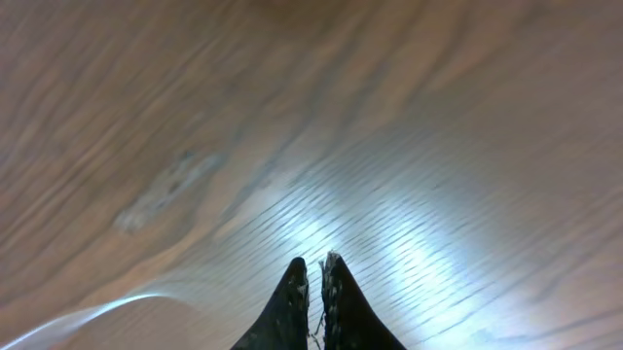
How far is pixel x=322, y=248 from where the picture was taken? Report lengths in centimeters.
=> About 20.7 centimeters
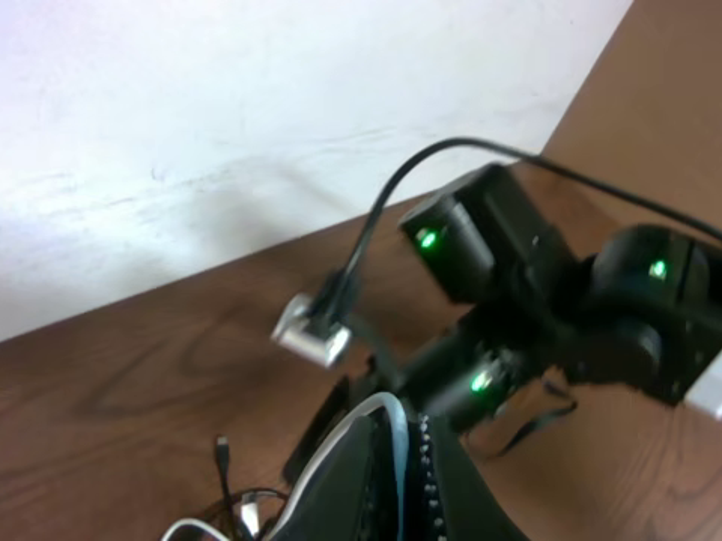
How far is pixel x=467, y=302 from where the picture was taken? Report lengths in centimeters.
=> About 27.3 centimeters
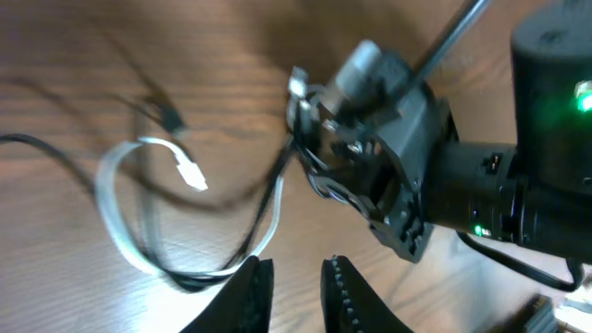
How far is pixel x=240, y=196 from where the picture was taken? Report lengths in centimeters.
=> About 26.3 centimeters
